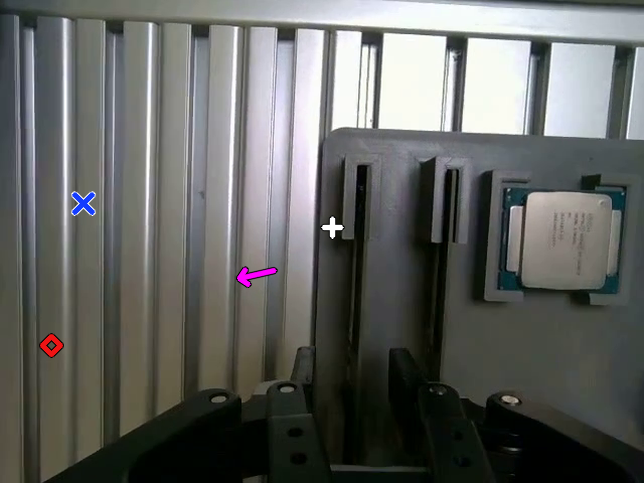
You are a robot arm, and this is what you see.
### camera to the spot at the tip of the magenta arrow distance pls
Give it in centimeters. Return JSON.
{"estimate_cm": 19.1}

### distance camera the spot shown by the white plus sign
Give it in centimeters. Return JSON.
{"estimate_cm": 18.5}

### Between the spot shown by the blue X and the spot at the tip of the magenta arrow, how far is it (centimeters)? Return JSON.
{"estimate_cm": 8.4}

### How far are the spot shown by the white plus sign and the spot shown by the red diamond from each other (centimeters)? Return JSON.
{"estimate_cm": 15.0}

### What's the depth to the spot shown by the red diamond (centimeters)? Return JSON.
{"estimate_cm": 19.2}

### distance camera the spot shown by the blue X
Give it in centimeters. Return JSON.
{"estimate_cm": 18.8}

